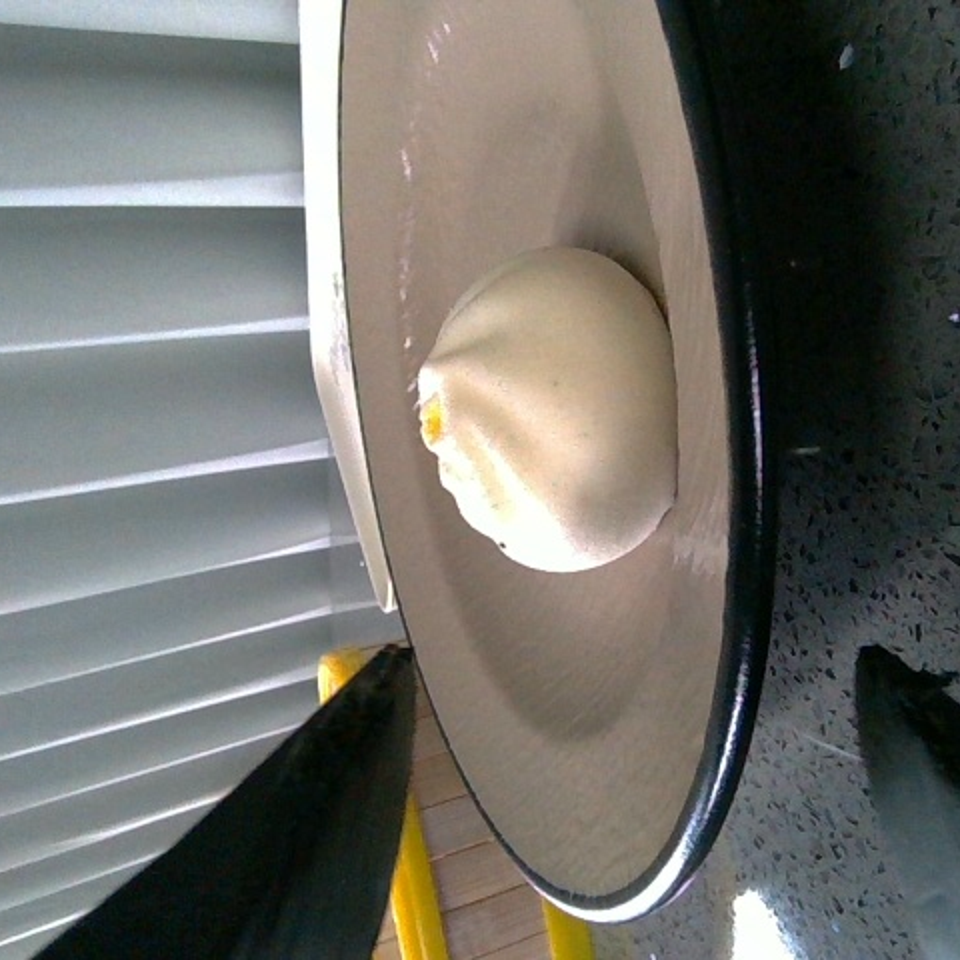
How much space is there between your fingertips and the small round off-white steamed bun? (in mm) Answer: 48
